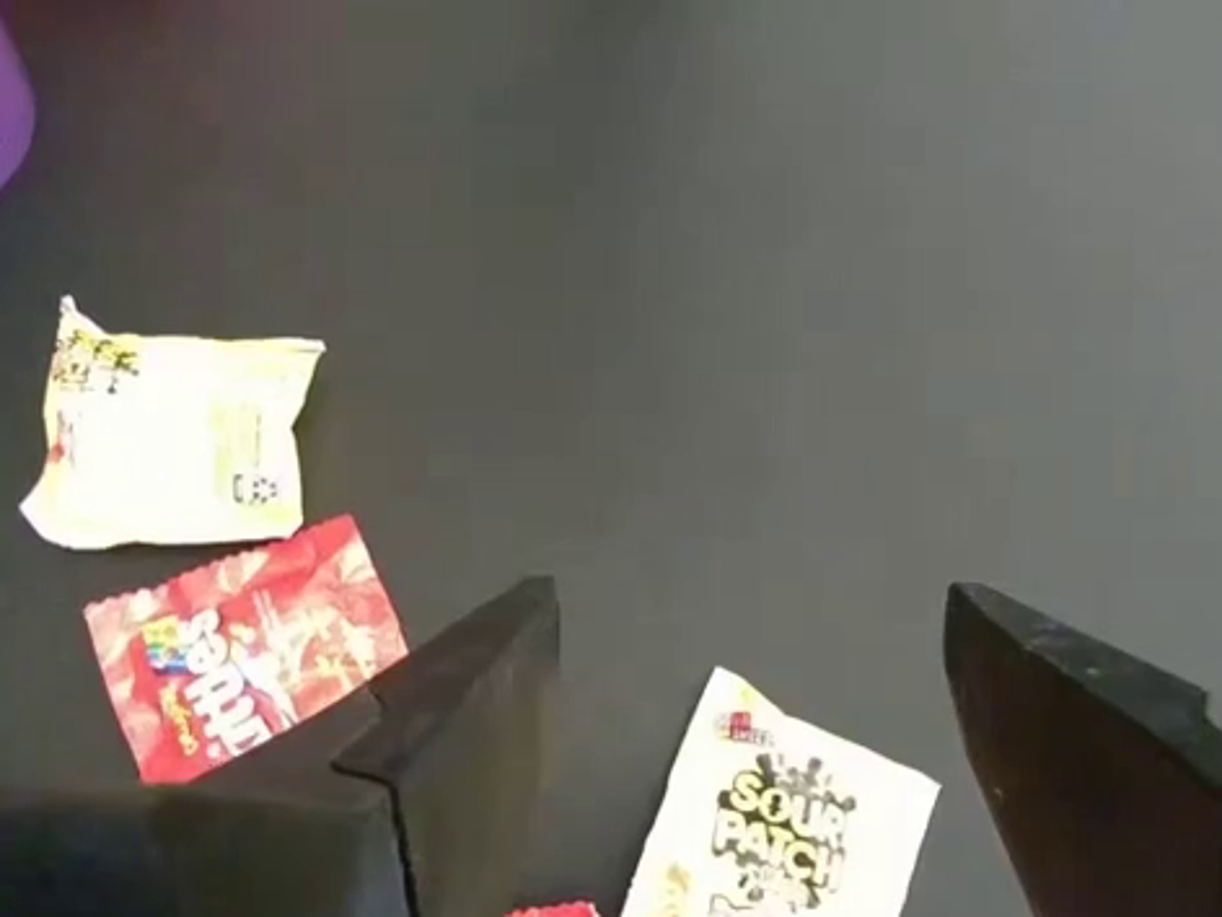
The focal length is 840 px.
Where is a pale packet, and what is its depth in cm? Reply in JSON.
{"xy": [169, 405], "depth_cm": 24.4}
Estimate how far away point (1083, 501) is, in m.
0.304
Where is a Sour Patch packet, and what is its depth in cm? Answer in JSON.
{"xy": [790, 825], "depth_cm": 23.3}
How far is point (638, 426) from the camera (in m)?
0.284
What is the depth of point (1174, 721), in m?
0.067
